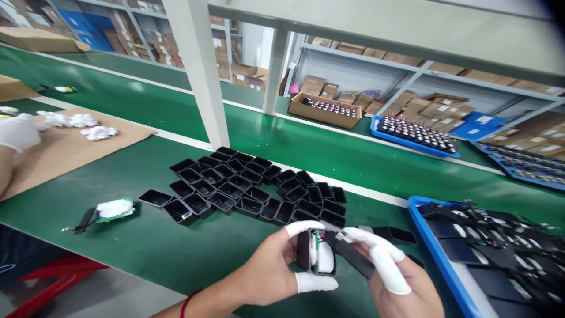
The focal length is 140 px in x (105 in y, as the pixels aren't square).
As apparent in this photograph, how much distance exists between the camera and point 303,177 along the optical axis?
0.39 m

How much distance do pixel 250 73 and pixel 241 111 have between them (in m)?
2.57

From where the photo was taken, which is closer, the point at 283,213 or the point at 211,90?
the point at 211,90

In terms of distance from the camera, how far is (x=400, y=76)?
244.4 centimetres

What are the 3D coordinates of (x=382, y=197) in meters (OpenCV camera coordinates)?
(0.323, 0.167, 0.435)

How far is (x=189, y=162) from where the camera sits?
1.166 feet

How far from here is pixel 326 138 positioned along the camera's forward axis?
0.72m

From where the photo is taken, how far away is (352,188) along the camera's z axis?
1.436ft

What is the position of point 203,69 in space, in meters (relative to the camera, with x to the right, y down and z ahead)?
(-0.133, -0.204, 0.239)

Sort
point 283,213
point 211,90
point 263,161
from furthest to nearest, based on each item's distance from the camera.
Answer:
point 263,161 > point 283,213 > point 211,90

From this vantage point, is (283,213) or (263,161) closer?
(283,213)

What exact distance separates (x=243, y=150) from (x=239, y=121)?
28.6 cm

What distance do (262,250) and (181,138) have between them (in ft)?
1.68

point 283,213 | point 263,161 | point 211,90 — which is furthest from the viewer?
point 263,161

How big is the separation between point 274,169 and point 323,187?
14.8cm

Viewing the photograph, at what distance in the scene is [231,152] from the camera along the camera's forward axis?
1.342 feet

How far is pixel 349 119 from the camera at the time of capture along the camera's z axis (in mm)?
758

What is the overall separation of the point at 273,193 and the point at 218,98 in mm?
335

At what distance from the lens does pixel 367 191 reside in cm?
44.0

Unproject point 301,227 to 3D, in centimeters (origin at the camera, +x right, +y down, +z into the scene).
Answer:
(3.0, 12.5, 18.8)

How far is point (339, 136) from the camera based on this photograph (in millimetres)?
760

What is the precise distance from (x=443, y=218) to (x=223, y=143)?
0.63 meters
